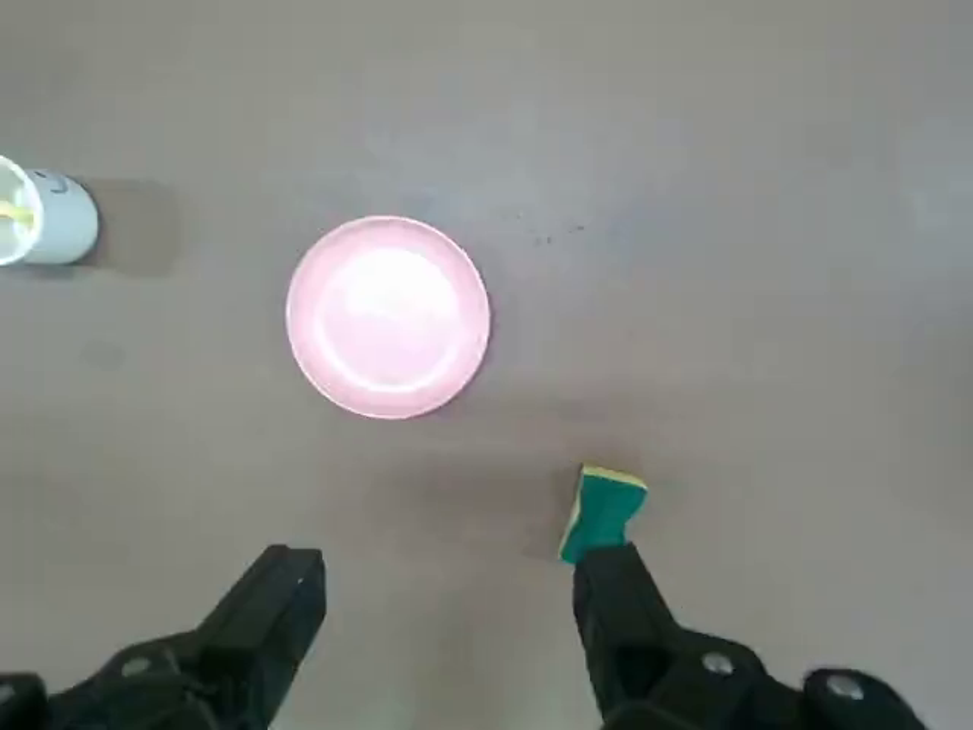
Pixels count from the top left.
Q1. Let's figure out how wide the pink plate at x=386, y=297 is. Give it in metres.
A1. 0.20 metres

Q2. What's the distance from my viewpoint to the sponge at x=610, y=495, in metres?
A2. 0.59 metres

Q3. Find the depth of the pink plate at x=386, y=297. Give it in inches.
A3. 23 inches

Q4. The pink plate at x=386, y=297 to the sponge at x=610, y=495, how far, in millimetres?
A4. 301 millimetres

